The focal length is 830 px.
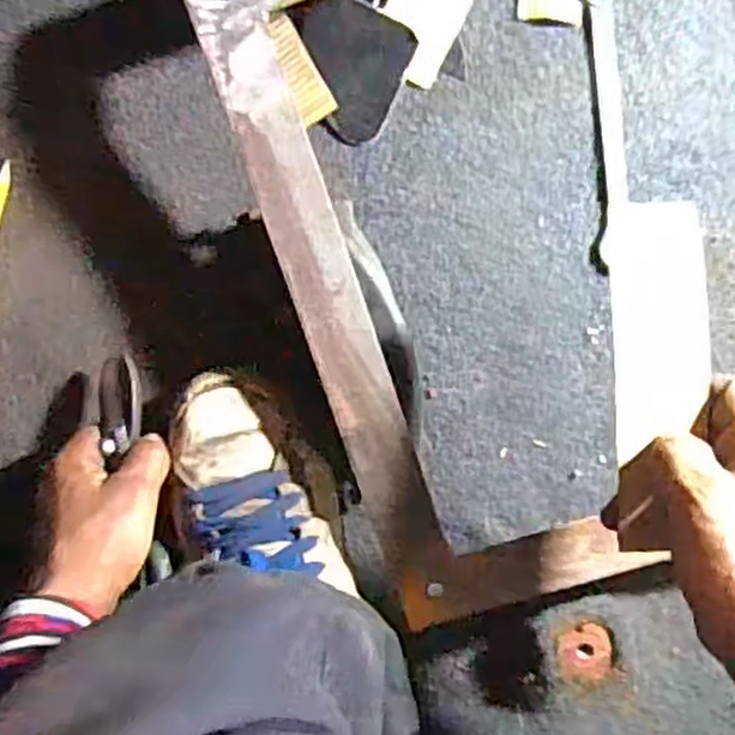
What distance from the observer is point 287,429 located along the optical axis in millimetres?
523

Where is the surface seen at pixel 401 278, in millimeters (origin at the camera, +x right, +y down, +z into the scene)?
(22, -56, 530)

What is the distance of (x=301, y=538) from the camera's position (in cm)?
50.1

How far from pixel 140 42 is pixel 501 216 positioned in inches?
9.77

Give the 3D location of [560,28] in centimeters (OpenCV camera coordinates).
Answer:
(11.7, -20.6, 50.1)

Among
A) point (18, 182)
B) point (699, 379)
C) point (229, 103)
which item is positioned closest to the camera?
point (699, 379)

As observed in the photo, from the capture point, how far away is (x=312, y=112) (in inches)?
20.27

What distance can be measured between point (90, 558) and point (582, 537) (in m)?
0.280

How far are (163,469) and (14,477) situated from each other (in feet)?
0.421

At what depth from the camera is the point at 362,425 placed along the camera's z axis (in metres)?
0.483

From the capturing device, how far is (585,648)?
20.42 inches

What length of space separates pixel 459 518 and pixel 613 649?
5.03 inches

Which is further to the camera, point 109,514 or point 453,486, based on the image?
point 453,486

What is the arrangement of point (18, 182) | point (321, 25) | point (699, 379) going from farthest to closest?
1. point (18, 182)
2. point (321, 25)
3. point (699, 379)

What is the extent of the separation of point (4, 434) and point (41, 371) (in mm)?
49

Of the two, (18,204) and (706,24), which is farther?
(18,204)

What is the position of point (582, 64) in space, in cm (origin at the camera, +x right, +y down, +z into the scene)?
(13.1, -18.5, 50.3)

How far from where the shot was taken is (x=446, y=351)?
0.536 meters

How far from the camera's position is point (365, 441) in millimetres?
484

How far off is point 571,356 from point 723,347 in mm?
99

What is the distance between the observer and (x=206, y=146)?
54.1 centimetres

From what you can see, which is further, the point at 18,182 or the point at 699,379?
the point at 18,182

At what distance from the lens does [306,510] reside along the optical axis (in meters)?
0.515
